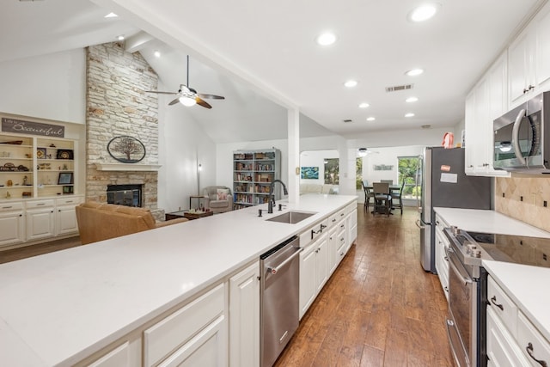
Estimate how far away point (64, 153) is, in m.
5.172
